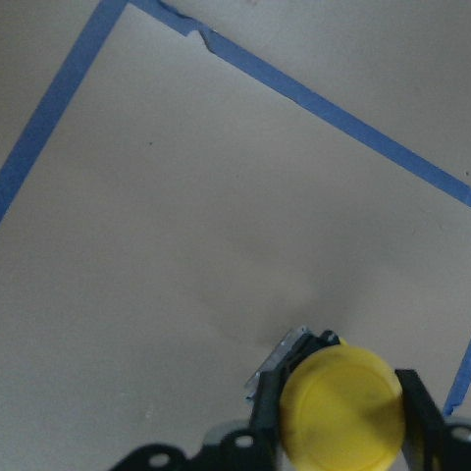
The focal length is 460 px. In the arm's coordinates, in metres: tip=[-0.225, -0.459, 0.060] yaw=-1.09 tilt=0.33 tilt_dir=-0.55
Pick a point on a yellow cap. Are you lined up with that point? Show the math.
Yellow cap: pixel (342, 416)
Where the gripper would land: (338, 401)
Error right in the image ~ -0.006 m
Error up in the image ~ 0.003 m
Image right, in the arm's axes = (cos(yaw), sin(yaw)) = (cos(-1.09), sin(-1.09)) = (0.462, -0.887)
Image up, in the arm's axes = (-sin(yaw), cos(yaw)) = (0.887, 0.462)
Move = error right * image right + error up * image up = -0.006 * (0.462, -0.887) + 0.003 * (0.887, 0.462) = (0.000, 0.007) m
New position = tip + move = (-0.225, -0.459) + (0.000, 0.007) = (-0.225, -0.452) m
Length of the move = sqrt(0.000**2 + 0.007**2) = 0.007 m
Lined up (within 0.02 m)? 0.007 < 0.02, so yes
